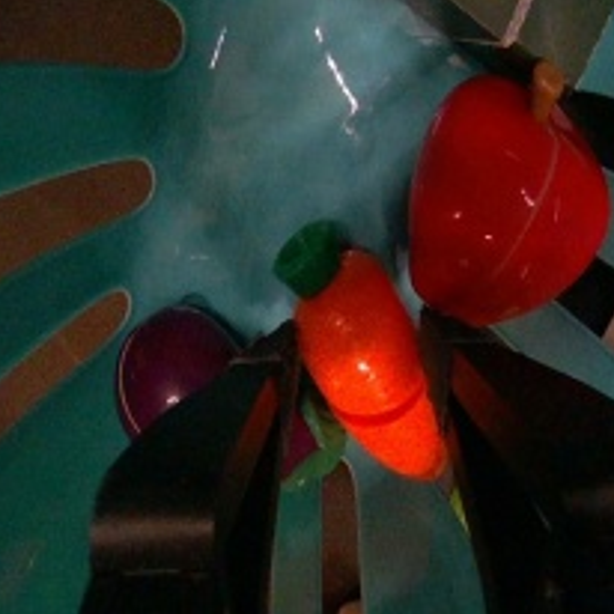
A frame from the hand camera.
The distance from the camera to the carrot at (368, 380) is 0.13m.
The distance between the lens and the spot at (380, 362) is 0.13m.
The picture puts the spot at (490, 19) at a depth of 0.10m.
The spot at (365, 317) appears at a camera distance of 0.14m.
